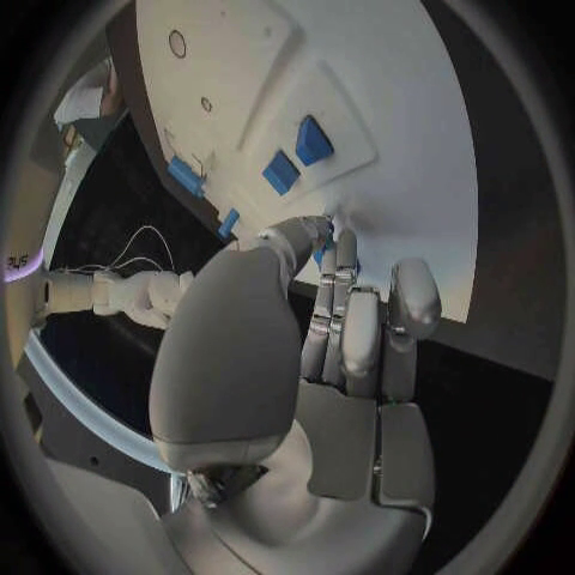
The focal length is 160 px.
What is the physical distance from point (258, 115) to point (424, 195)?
119 mm

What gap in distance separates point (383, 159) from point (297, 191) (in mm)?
75

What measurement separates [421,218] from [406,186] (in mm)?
22

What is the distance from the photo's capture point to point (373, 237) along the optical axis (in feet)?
0.416

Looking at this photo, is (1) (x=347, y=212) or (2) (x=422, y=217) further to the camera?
(1) (x=347, y=212)

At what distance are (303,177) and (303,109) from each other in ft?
0.149

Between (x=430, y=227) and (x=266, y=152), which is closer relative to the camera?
(x=430, y=227)

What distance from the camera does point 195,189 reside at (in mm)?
219

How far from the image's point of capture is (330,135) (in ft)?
0.247

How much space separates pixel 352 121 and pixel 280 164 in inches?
2.25

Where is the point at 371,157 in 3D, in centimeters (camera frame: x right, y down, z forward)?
(4.6, -5.7, 7.2)

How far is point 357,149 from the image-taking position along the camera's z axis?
7.3 centimetres

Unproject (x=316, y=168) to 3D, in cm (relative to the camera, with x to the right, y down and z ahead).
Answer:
(1.9, -6.6, 10.0)

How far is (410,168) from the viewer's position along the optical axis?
65 mm

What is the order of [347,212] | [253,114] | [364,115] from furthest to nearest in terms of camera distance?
[347,212] → [253,114] → [364,115]

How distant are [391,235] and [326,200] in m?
0.057

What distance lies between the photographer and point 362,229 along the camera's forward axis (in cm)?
12.8

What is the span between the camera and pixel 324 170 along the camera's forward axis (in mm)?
98

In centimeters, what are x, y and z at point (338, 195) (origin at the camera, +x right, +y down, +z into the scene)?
(3.8, -5.7, 11.5)

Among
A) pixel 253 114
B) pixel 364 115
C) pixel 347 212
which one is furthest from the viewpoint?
pixel 347 212

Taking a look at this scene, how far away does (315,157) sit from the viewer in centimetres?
7.8

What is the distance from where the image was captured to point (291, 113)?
7.6 cm

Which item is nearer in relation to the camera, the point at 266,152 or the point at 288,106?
the point at 288,106
